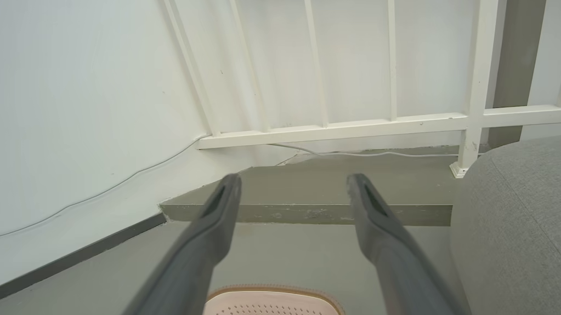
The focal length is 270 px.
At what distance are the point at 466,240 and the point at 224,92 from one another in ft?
2.64

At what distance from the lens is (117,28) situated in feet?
2.44

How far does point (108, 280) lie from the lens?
0.79 metres

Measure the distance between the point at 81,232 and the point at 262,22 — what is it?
92.6 centimetres

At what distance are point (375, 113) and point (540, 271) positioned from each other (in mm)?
779

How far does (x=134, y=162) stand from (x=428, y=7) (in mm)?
1030

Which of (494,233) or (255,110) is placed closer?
(494,233)

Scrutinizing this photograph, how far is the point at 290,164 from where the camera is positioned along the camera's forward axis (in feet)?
3.39

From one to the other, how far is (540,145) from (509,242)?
0.17 metres

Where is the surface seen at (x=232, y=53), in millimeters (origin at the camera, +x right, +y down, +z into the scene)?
(-158, -352, 908)

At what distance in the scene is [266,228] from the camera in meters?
0.84

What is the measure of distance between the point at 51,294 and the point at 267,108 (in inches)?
35.92

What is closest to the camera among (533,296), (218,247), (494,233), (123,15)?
(218,247)

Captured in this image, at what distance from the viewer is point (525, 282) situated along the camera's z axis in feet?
0.87

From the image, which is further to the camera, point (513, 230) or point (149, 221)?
point (149, 221)

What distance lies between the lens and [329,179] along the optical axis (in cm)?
87.8

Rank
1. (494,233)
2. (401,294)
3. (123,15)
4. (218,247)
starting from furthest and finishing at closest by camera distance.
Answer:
1. (123,15)
2. (494,233)
3. (218,247)
4. (401,294)

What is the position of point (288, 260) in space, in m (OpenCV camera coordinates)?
(0.024, 0.274, 0.710)

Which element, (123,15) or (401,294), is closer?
(401,294)

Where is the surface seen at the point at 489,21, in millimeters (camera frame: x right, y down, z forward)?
(467, -303, 571)

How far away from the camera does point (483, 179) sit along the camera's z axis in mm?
394

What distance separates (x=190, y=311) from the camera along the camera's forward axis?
0.07 m

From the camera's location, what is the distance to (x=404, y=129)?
2.385 ft
